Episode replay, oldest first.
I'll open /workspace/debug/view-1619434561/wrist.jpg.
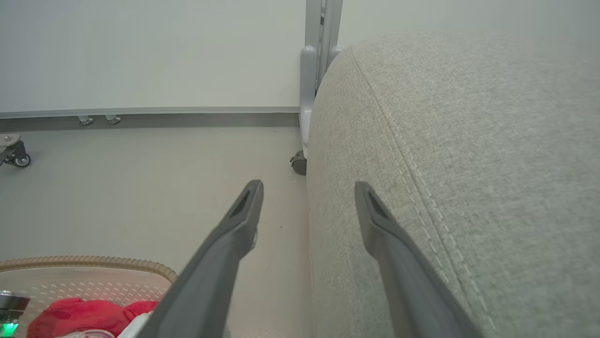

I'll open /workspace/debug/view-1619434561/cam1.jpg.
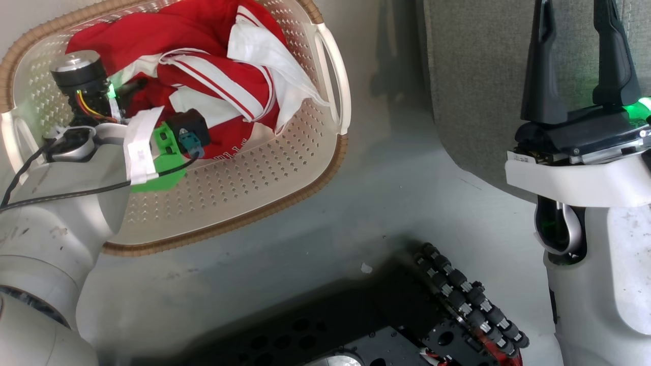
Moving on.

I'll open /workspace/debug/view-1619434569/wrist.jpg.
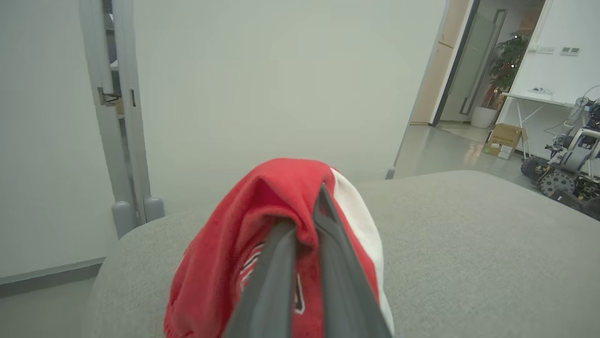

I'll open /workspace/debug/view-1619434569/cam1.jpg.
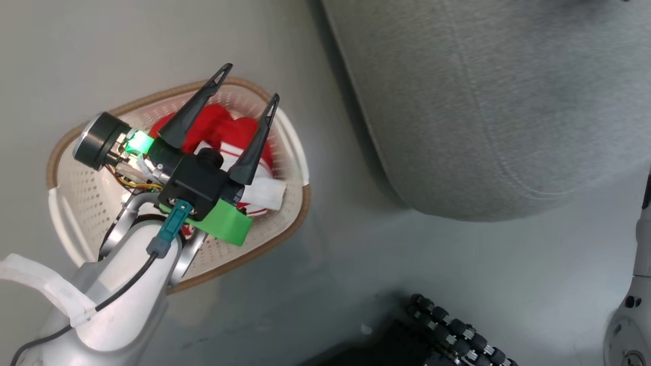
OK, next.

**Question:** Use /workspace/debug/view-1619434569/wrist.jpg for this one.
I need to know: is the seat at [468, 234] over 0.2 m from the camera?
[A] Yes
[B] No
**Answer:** A

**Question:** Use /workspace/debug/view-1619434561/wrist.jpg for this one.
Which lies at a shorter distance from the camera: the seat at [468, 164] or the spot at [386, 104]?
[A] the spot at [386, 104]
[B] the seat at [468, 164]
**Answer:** B

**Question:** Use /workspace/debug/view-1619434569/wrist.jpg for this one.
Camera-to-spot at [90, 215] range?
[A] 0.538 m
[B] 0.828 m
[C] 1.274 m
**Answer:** A

